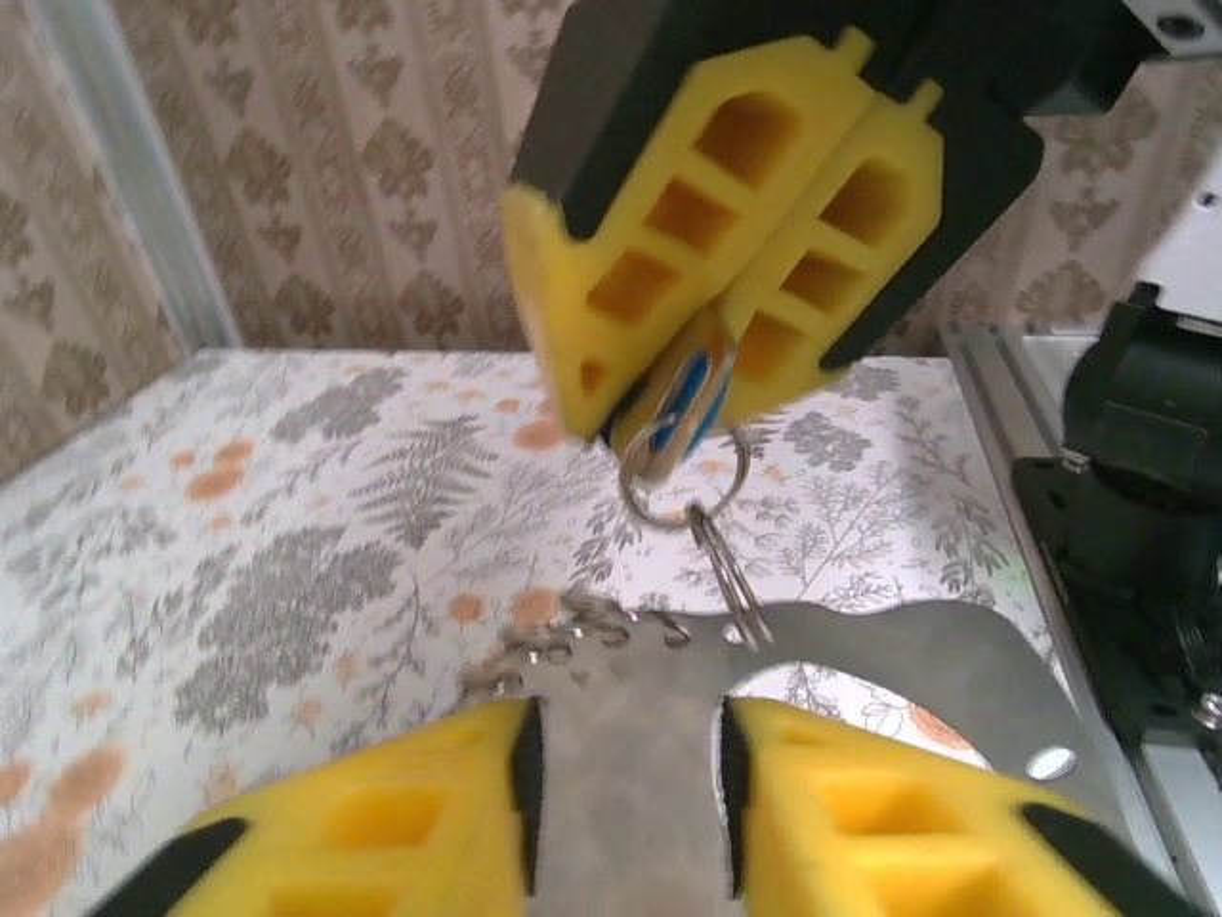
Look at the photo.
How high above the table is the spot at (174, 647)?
Relative to the table, the height of the spot at (174, 647) is 0.000 metres.
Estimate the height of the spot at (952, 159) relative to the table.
The spot at (952, 159) is 0.264 metres above the table.
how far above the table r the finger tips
The tool tip's height over the table is 0.208 metres.
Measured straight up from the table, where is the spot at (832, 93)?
Relative to the table, the height of the spot at (832, 93) is 0.274 metres.
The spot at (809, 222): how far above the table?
The spot at (809, 222) is 0.259 metres above the table.
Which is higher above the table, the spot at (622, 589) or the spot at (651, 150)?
The one that's higher is the spot at (651, 150).
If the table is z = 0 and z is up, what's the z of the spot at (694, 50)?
Measured up from the table, the spot at (694, 50) is at 0.280 metres.
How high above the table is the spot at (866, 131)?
Relative to the table, the height of the spot at (866, 131) is 0.269 metres.
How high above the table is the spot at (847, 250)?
The spot at (847, 250) is 0.254 metres above the table.
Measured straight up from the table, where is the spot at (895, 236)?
The spot at (895, 236) is 0.255 metres above the table.
